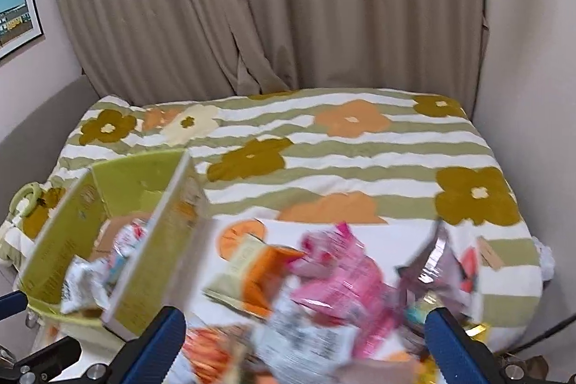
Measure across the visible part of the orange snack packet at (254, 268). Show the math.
Physical size ≈ 9.3 cm
Opposite edges: (233, 308), (268, 245)
Size in the image = √((268 − 233)² + (308 − 245)²) = 72 px
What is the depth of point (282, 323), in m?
0.290
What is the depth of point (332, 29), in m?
1.101
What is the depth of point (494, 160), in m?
0.761
